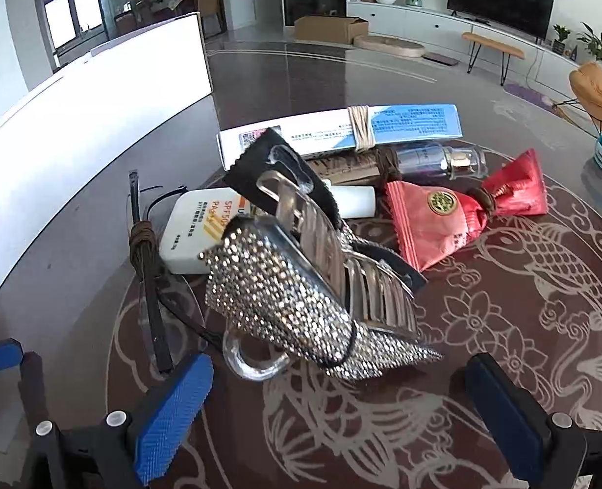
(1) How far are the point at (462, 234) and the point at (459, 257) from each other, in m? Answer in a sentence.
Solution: Taking depth into account, the point at (462, 234) and the point at (459, 257) are 0.020 m apart.
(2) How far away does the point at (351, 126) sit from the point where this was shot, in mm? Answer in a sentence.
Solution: Relative to the camera, the point at (351, 126) sits at a depth of 148 mm.
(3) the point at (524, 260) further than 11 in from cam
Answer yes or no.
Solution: No.
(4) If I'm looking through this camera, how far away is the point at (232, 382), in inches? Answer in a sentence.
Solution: The camera sees the point at (232, 382) at a depth of 4.2 in.
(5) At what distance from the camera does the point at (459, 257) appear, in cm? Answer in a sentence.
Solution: The point at (459, 257) has a depth from the camera of 13.2 cm.
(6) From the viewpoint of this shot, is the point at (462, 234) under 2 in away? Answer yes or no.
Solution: No.
